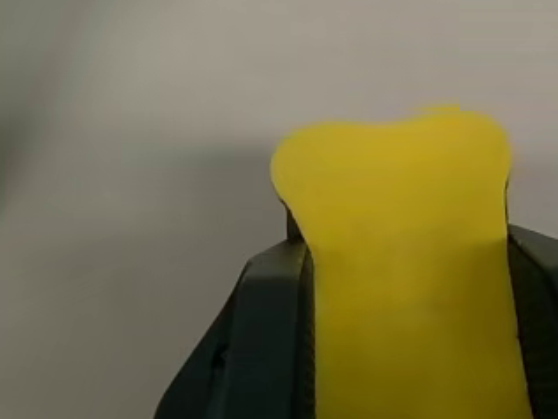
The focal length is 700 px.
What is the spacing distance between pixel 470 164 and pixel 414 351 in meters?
0.031

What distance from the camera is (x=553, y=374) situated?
7.1 centimetres

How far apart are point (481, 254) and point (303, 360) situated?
3.3 cm

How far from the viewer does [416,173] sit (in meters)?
0.099

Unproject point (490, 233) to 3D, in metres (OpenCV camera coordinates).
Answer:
(0.029, 0.003, 0.093)

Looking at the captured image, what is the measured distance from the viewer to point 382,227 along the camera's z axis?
0.308 feet

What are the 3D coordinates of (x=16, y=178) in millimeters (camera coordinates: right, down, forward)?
(-53, -6, 146)

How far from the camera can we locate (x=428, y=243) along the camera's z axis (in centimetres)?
9.2

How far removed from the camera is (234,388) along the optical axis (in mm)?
66

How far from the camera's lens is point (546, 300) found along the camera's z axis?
0.075 meters

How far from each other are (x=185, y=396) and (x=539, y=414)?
39 mm

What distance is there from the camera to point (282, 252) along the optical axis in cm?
9.1

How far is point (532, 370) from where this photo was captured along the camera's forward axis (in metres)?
0.079

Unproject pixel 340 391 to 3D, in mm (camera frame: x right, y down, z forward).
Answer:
(8, 22, 84)

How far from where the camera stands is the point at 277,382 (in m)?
0.065
